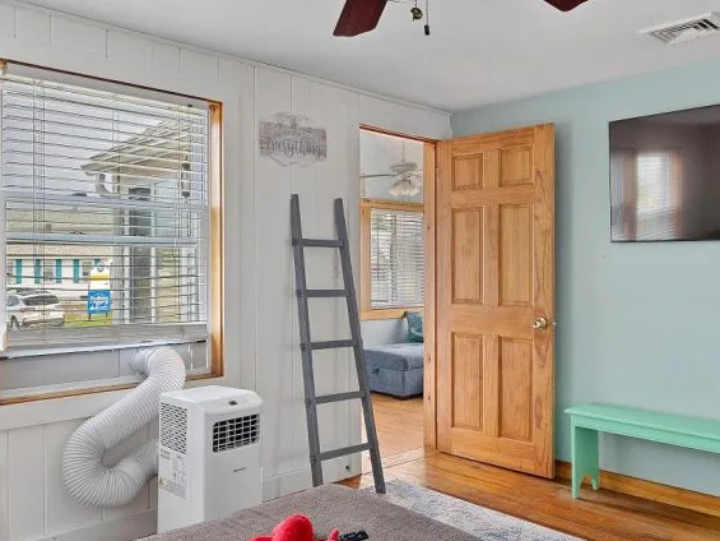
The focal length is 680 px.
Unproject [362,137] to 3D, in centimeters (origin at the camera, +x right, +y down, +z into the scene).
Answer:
(0, -139, 714)

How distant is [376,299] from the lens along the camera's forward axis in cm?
753

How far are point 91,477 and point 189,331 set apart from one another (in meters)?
0.90

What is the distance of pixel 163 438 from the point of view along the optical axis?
118 inches

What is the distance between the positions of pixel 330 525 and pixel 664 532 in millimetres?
2212

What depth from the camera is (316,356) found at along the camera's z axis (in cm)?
405

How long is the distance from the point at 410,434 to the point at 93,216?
10.4ft

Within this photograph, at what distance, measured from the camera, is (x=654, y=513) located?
12.6 ft

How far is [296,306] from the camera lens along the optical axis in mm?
3953

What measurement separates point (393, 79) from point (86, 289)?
84.9 inches

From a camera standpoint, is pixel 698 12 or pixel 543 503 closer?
pixel 698 12

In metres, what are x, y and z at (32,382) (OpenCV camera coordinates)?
(-1.46, 0.49, 2.90)

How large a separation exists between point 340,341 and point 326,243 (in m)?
0.60

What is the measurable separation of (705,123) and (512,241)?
1.23 m

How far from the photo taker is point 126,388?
3.16 metres

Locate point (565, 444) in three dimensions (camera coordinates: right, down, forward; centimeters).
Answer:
(126, 108, 442)

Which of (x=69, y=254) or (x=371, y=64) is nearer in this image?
(x=69, y=254)

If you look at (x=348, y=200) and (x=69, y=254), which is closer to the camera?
(x=69, y=254)

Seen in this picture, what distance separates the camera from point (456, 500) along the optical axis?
3867 mm

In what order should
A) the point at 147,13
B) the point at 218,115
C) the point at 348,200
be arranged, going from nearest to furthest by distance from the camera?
the point at 147,13, the point at 218,115, the point at 348,200

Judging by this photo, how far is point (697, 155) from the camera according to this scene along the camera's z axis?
3857mm

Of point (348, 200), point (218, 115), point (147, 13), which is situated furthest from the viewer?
point (348, 200)

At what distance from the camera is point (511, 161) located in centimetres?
449
